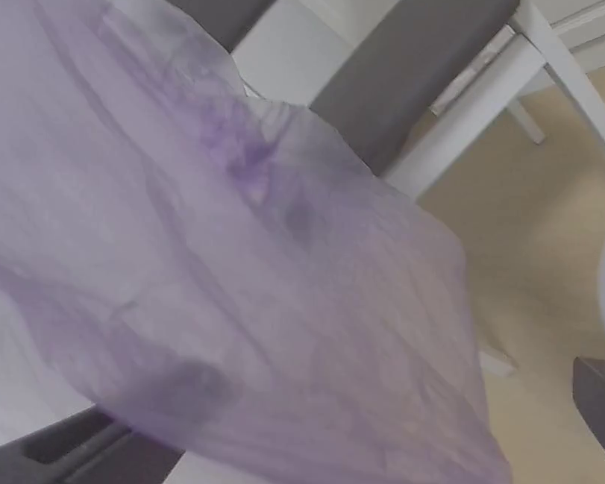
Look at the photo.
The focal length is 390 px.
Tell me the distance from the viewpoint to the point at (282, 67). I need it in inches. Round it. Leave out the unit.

44

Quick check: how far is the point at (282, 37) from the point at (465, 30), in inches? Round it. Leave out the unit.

38

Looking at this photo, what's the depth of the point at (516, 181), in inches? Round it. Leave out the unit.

29

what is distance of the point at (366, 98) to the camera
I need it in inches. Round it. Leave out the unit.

15

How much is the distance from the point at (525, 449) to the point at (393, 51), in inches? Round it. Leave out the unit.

22

